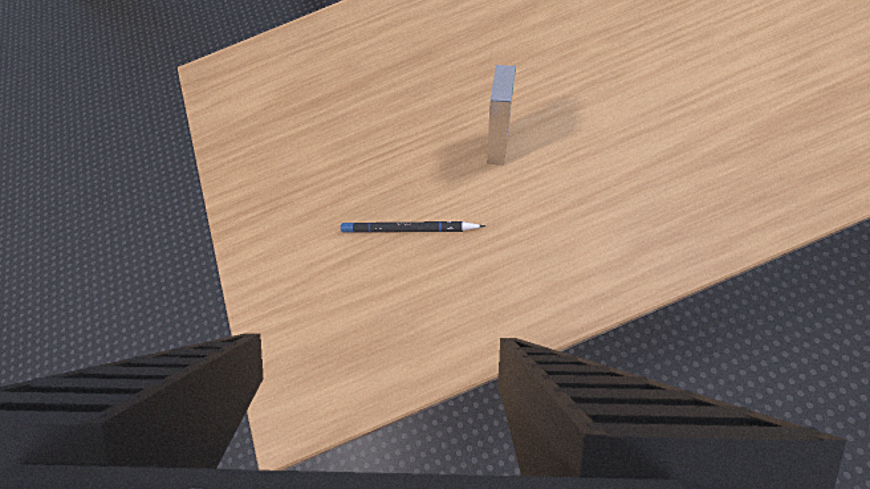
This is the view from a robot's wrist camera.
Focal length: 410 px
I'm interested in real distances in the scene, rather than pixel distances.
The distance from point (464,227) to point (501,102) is 0.113 m.
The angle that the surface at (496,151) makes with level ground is 90 deg.
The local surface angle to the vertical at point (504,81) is 90 deg.
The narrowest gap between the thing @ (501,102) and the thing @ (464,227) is 0.070 m.
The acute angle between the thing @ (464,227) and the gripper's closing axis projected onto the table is 2 deg.
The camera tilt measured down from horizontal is 66 deg.
